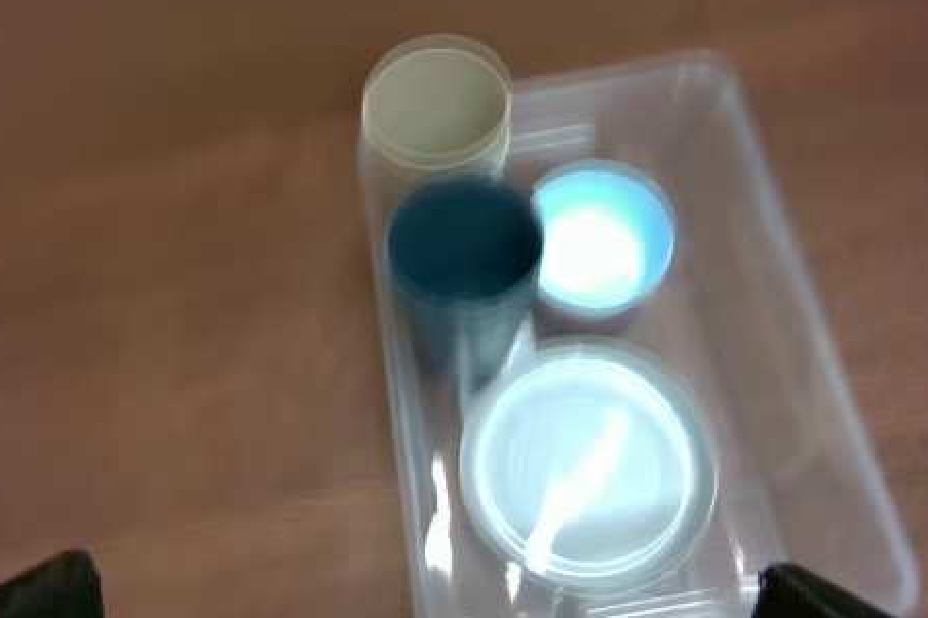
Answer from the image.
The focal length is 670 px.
1. Compute the x-y correction (end-effector frame, no approach) needed to point the gripper at the beige cup at (x=438, y=101). Use centimetres. A rough figure will do.
Lining the jaws up with the beige cup at (x=438, y=101) requires a translation of 0 centimetres right and 3 centimetres up.
2. The blue cup at (x=465, y=239) is on the left or the right of the end effector?
Relative to my fingers, the blue cup at (x=465, y=239) is on my right.
3. How far forward must the end effector still travel before its fingertips draw even with the beige cup at (x=438, y=101)? Use centimetres. A rough figure will do.
The forward offset of the beige cup at (x=438, y=101) from the gripper's fingertips along the gripper's axis is 39 centimetres.
